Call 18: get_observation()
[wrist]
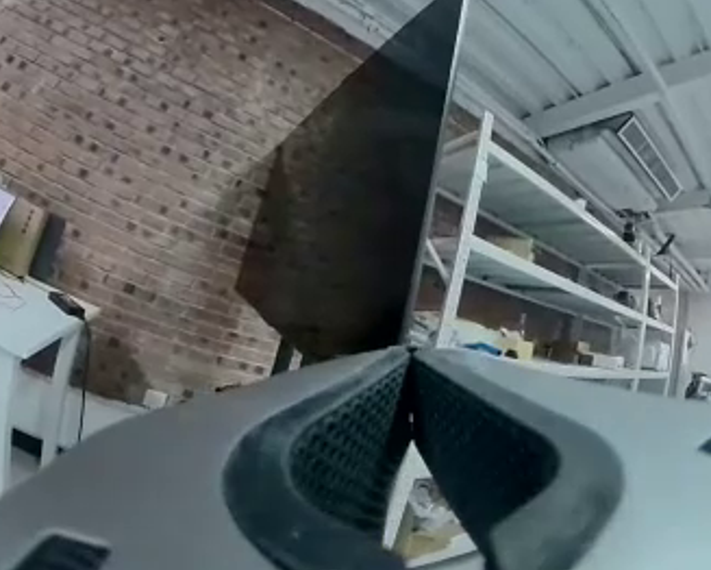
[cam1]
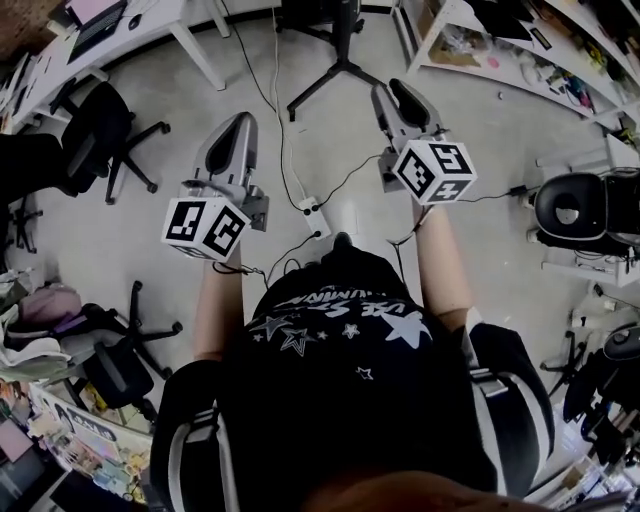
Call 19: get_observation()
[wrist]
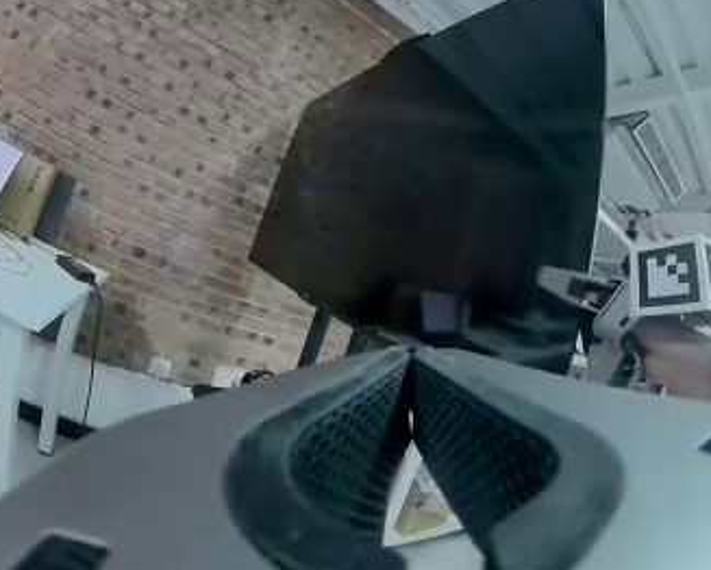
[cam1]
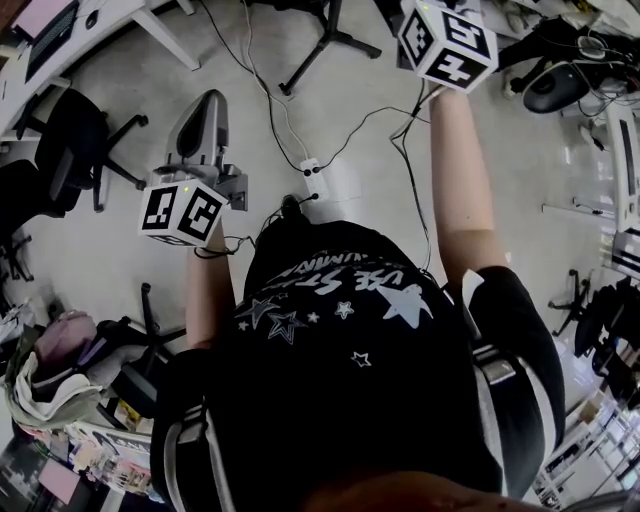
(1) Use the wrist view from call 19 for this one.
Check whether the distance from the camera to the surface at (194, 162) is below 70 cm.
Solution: no
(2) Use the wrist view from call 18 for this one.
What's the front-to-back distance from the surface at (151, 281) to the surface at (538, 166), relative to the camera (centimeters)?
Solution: 90 cm
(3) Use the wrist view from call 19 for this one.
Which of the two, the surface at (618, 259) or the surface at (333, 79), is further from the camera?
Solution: the surface at (618, 259)
